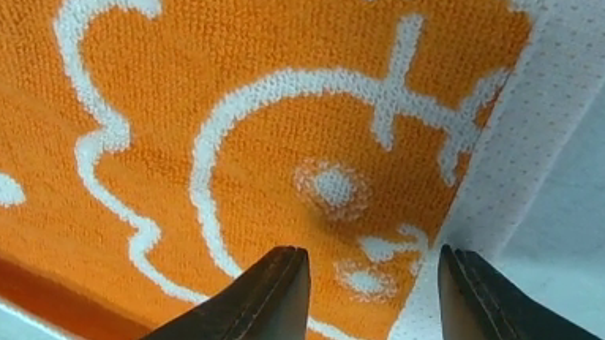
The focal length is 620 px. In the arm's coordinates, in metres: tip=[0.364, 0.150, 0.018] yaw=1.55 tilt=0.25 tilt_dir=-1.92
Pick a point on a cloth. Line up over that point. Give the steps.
Cloth: pixel (193, 32)
Spot straight below the gripper: (368, 231)
Offset right in the picture ≈ -0.035 m
Offset up in the picture ≈ 0.051 m
Picture right, in the arm's axes = (cos(yaw), sin(yaw)) = (cos(1.55), sin(1.55)) = (0.021, 1.000)
Picture up, in the arm's axes = (-sin(yaw), cos(yaw)) = (-1.000, 0.021)
Move = offset right · picture right + offset up · picture up = -0.035 · (0.021, 1.000) + 0.051 · (-1.000, 0.021) = (-0.052, -0.034) m
New position = tip + move = (0.364, 0.150) + (-0.052, -0.034) = (0.312, 0.116) m
Length of the move = √((-0.052)² + (-0.034)²) = 0.062 m
Lined up already (within 0.02 m)? 0.062 ≥ 0.02, so no
